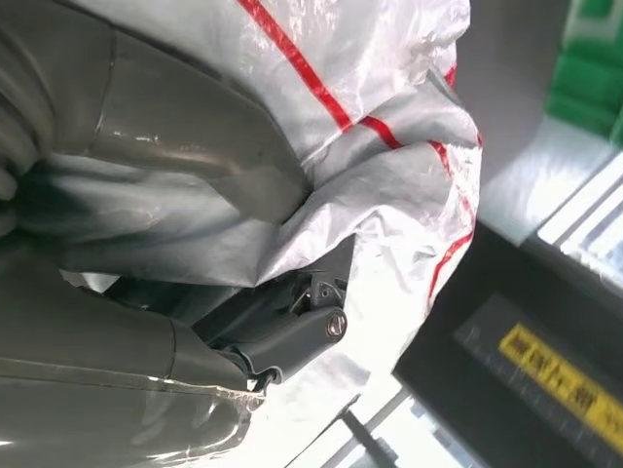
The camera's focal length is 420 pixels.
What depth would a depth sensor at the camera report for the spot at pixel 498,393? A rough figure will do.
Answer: 281 mm.
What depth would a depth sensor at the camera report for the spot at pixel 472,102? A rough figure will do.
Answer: 308 mm.
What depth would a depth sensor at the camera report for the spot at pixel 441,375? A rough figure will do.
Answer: 296 mm.
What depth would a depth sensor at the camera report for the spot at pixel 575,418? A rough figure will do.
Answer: 263 mm.
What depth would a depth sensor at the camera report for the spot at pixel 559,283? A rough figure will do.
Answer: 309 mm.
